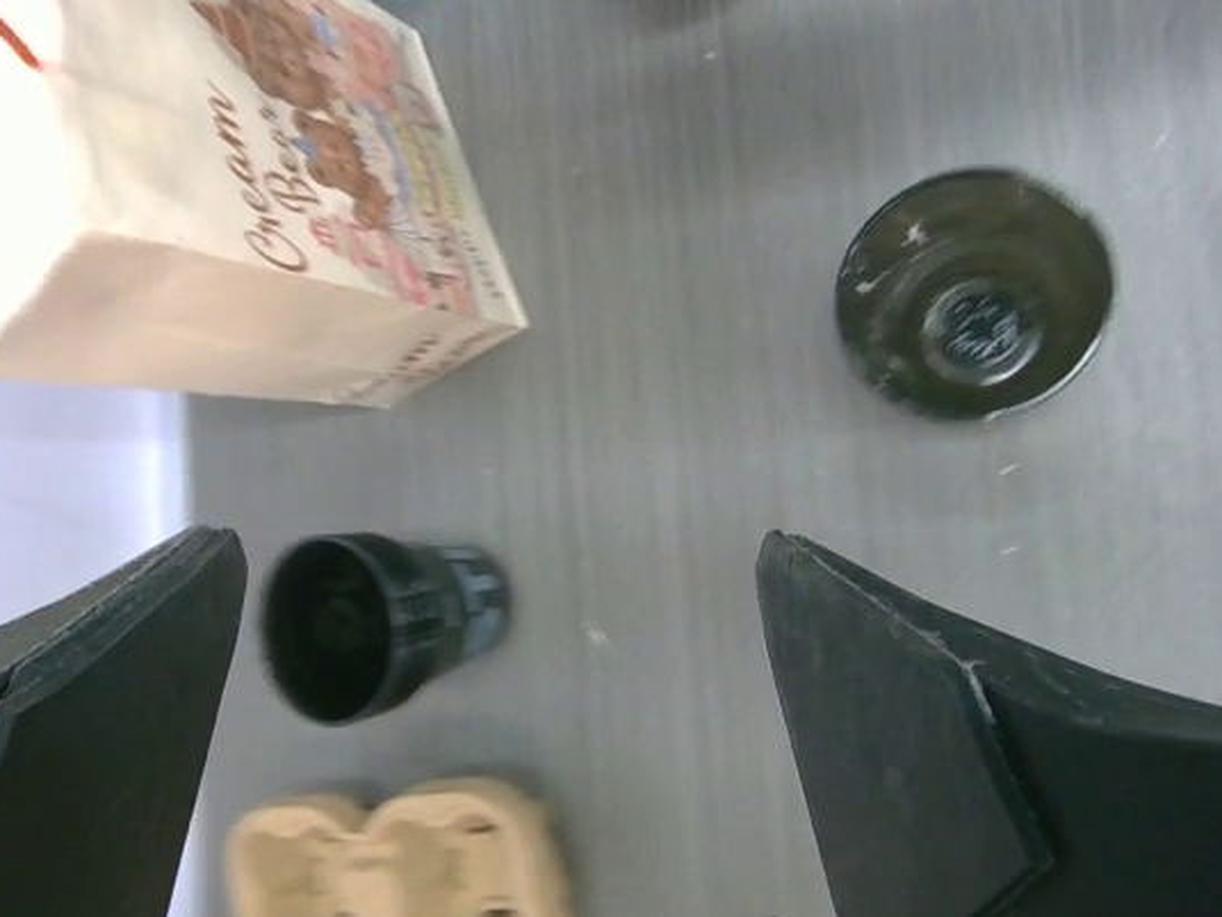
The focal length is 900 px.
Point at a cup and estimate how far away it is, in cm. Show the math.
Pixel: (368, 621)
Endpoints: (263, 629), (504, 629)
Size in the image = 504 - 263 = 241 px
Real size ≈ 12.9 cm
Depth = focal length * real size / size in the image = 900 * 12.9 / 241 = 48.2 cm
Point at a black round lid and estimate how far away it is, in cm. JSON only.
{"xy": [976, 283], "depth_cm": 39.0}
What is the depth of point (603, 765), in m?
0.48
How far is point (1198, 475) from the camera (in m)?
0.35
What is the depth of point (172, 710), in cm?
11.8
